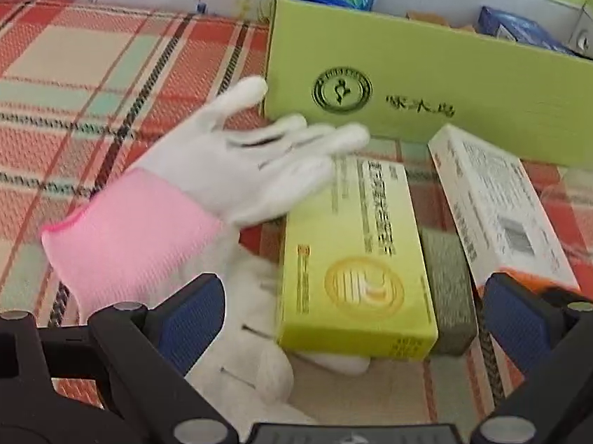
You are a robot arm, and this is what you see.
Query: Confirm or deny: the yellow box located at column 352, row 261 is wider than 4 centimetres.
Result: Yes.
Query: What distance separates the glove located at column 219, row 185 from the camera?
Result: Maybe 25.8 centimetres.
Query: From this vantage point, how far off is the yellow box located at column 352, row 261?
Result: Roughly 23.2 centimetres.
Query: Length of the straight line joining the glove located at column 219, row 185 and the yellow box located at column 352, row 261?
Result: Close to 7.9 centimetres.
